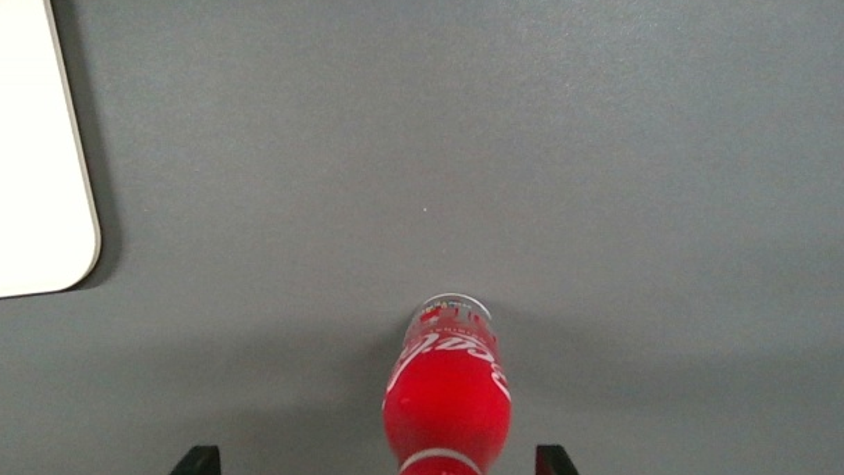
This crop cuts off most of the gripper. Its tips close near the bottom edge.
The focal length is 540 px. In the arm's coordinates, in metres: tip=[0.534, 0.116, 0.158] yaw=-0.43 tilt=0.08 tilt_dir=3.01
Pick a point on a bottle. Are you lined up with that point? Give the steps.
Bottle: pixel (447, 399)
Spot straight below the gripper: (387, 401)
Offset right in the picture ≈ 0.022 m
Offset up in the picture ≈ 0.005 m
Picture right, in the arm's axes = (cos(yaw), sin(yaw)) = (cos(-0.43), sin(-0.43)) = (0.909, -0.417)
Picture up, in the arm's axes = (-sin(yaw), cos(yaw)) = (0.417, 0.909)
Move = offset right · picture right + offset up · picture up = 0.022 · (0.909, -0.417) + 0.005 · (0.417, 0.909) = (0.022, -0.005) m
New position = tip + move = (0.534, 0.116) + (0.022, -0.005) = (0.556, 0.111) m
Distance to move = √(0.022² + (-0.005)²) = 0.023 m
Lined up (within 0.02 m)? 0.023 ≥ 0.02, so no
